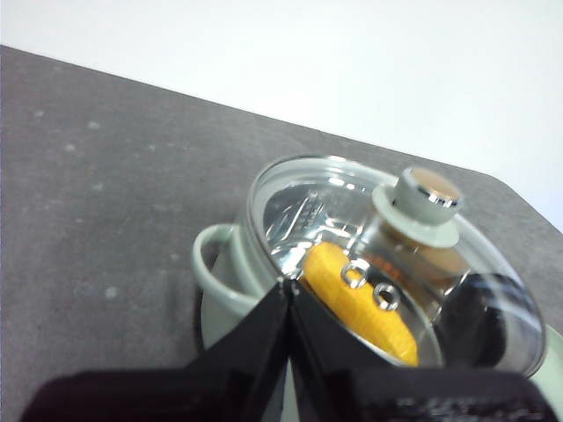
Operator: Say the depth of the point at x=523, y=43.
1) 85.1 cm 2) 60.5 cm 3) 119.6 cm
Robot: 1
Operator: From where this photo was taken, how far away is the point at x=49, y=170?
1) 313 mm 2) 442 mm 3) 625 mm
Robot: 2
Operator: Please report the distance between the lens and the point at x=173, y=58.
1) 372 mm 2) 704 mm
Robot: 2
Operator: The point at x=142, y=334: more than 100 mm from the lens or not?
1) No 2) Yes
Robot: 2
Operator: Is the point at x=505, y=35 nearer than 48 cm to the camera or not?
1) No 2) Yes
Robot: 1
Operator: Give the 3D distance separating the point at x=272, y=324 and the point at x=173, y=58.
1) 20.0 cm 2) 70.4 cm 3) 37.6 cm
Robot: 2
